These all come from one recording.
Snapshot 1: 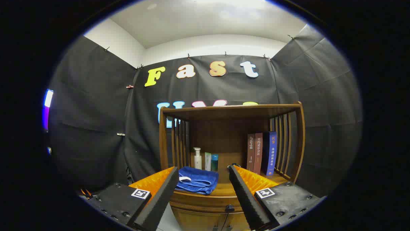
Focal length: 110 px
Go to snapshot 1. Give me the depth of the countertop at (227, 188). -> approx. 35 cm
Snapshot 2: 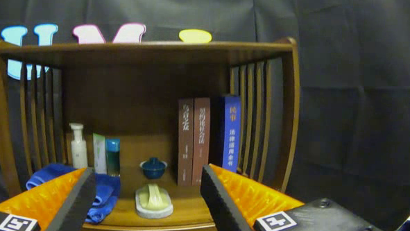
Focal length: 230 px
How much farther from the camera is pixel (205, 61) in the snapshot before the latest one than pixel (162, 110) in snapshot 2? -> 62 cm
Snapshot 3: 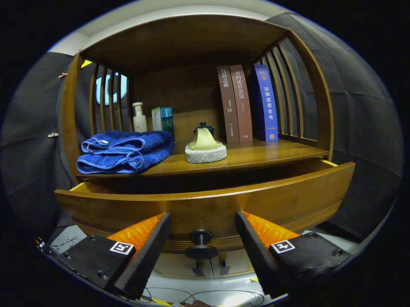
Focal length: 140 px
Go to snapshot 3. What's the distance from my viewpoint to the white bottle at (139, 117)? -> approx. 41 cm
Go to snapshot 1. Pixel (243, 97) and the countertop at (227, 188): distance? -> approx. 101 cm
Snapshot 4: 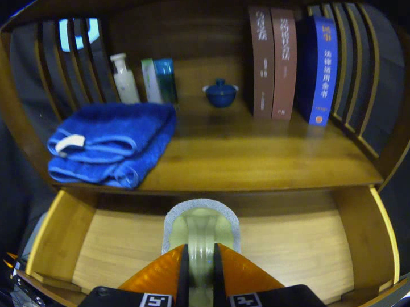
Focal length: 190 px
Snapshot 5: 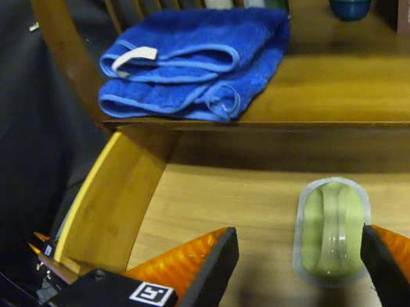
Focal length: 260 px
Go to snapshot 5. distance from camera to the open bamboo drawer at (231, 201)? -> approx. 30 cm
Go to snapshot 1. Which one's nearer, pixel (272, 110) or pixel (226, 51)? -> pixel (272, 110)
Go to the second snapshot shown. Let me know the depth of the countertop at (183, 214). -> approx. 44 cm
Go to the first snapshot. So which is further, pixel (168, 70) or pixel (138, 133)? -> pixel (168, 70)
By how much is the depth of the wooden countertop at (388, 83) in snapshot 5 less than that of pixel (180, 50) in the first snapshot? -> 132 cm
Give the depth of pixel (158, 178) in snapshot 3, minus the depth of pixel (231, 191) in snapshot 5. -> -11 cm
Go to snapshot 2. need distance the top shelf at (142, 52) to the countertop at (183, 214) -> approx. 38 cm
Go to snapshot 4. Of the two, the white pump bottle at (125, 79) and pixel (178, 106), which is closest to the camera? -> the white pump bottle at (125, 79)
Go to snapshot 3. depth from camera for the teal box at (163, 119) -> approx. 41 cm
